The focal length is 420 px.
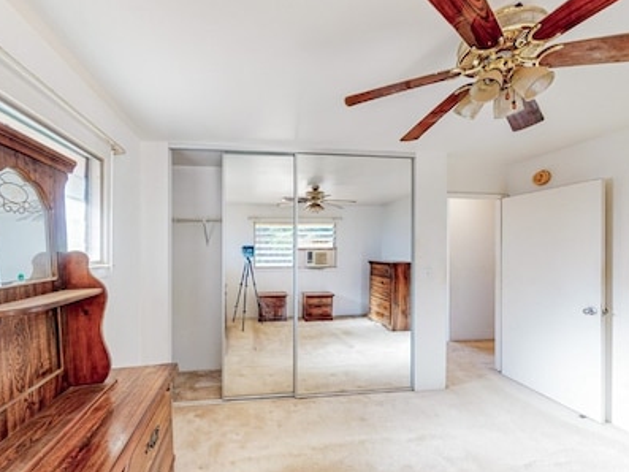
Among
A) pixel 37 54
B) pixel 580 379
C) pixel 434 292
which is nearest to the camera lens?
pixel 37 54

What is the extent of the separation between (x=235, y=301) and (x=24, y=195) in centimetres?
277

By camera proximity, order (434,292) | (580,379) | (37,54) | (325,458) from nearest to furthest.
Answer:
1. (37,54)
2. (325,458)
3. (580,379)
4. (434,292)

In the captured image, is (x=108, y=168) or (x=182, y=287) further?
(x=182, y=287)

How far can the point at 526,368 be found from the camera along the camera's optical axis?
3.79 metres

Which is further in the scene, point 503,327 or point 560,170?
point 503,327

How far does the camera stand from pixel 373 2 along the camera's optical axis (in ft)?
5.37

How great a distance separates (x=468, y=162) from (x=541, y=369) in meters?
2.24

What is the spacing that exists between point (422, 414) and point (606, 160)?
8.39 feet

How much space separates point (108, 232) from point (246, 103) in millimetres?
1233

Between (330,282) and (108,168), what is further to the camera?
(330,282)

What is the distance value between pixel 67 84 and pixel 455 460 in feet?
9.93

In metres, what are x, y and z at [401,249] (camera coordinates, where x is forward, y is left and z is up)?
(4.17, -0.91, -0.14)

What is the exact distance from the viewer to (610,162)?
303 centimetres

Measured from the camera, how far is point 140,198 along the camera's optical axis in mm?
3801

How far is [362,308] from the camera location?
4.41 m

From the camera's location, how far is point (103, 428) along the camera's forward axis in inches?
54.5

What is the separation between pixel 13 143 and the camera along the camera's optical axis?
1432mm

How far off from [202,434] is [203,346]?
59.3 inches

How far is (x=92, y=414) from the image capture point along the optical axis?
1.49 meters

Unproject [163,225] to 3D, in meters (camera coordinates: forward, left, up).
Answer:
(3.87, 1.24, 0.07)

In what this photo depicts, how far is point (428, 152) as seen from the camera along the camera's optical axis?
155 inches

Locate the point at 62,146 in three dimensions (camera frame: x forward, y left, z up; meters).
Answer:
(2.47, 1.27, 0.45)
